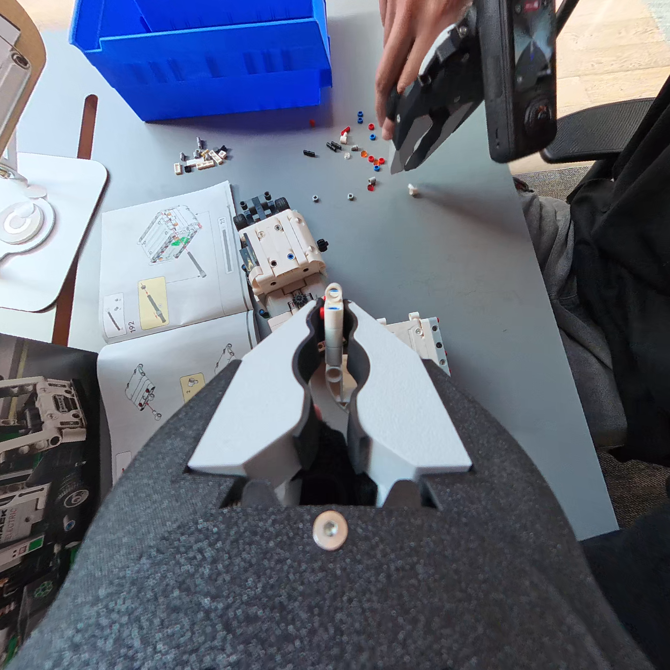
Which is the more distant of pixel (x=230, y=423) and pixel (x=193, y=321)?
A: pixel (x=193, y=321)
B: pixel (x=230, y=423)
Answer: A
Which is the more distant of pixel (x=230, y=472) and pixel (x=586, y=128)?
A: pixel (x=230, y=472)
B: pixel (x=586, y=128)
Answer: B
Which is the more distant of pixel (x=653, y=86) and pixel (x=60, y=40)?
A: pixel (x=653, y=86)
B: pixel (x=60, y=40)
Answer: A
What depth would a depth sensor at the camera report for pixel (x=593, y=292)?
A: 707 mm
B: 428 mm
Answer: B
